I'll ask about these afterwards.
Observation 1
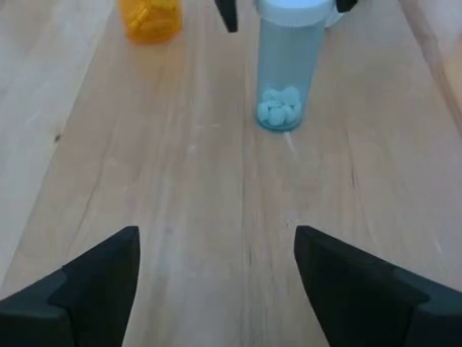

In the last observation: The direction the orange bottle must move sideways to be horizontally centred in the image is right.
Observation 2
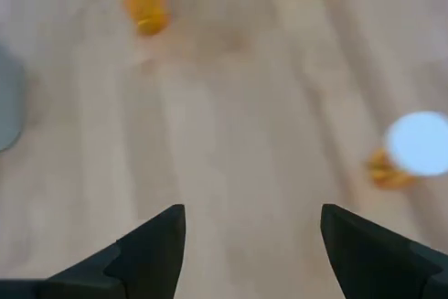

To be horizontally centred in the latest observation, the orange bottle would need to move right.
